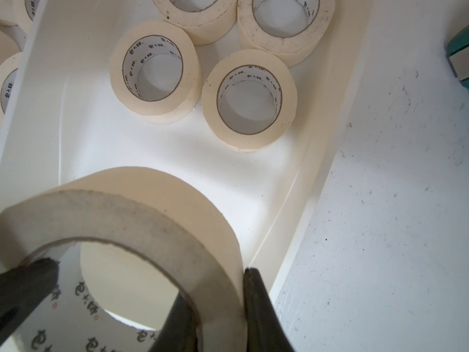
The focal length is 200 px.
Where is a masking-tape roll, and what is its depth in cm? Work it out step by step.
Pixel: (253, 65)
Edges: (224, 58), (275, 140)
Size in pixels = sqrt((275 - 224)^2 + (140 - 58)^2) = 97 px
True size ≈ 11.6 cm
Distance = focal length * true size / size in pixels = 200 * 11.6 / 97 = 23.9 cm
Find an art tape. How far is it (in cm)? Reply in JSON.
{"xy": [206, 23], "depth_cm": 24.9}
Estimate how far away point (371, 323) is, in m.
0.268
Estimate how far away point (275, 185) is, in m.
0.276
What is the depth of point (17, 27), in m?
0.297
